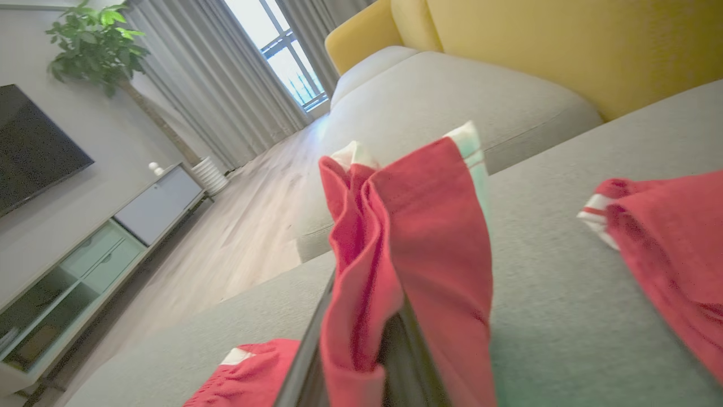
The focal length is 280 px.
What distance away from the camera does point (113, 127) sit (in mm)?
2502

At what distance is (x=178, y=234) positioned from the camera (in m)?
2.579

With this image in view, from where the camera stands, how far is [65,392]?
1330 millimetres

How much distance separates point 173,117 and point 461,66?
3.507 meters

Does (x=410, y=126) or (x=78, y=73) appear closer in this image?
(x=410, y=126)

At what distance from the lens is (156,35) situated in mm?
2911

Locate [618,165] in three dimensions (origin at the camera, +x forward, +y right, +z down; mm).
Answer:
(224, 212, -50)

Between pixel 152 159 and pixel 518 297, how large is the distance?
11.399ft

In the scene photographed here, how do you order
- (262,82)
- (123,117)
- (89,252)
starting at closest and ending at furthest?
(89,252) < (123,117) < (262,82)

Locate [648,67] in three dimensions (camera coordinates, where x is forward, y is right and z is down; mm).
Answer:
(339, 370, -205)

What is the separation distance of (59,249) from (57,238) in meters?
0.079

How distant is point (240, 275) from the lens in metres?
1.299

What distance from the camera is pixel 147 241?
204.7 cm

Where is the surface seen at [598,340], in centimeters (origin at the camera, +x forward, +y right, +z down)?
(13.8, 12.0, 5.8)

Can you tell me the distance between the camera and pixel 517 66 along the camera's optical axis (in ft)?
2.041

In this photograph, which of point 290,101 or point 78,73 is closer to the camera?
point 78,73

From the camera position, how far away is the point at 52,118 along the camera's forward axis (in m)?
2.040

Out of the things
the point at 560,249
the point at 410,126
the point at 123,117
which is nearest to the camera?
the point at 560,249

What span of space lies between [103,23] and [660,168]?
3633 mm

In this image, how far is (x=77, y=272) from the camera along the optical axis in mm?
1589

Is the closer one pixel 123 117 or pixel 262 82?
pixel 123 117

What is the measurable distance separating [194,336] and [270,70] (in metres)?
3.478

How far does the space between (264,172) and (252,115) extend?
45.46 inches
